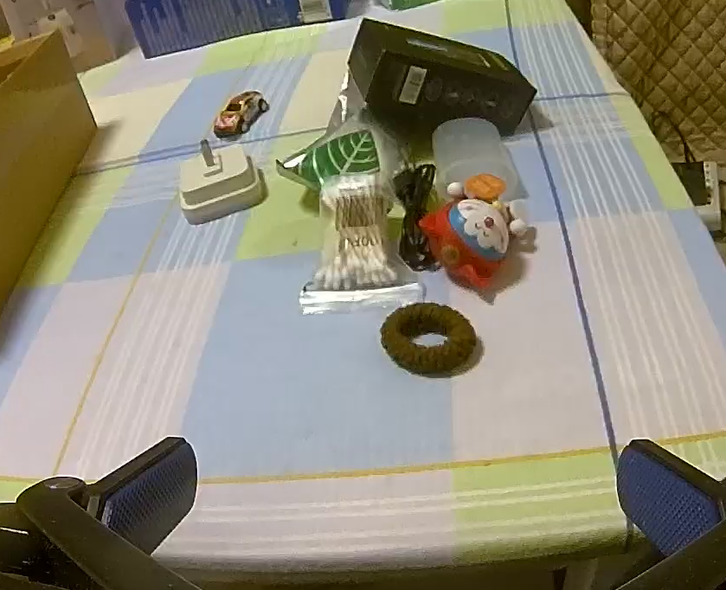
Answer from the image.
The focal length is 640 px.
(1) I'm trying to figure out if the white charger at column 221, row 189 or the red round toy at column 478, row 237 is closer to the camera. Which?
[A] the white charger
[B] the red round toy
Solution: B
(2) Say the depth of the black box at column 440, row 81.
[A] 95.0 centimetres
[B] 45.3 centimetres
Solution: B
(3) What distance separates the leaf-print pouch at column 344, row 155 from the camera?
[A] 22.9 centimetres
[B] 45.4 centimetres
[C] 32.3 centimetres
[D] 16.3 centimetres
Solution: B
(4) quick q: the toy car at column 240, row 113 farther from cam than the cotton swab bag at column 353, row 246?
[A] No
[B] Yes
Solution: B
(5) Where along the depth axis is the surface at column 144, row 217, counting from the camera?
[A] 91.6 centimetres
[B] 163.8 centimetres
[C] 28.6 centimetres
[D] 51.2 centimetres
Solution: D
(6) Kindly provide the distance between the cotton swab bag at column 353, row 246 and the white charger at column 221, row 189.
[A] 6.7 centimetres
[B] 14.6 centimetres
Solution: B
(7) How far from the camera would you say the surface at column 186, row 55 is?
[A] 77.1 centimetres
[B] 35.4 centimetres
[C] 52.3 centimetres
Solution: A
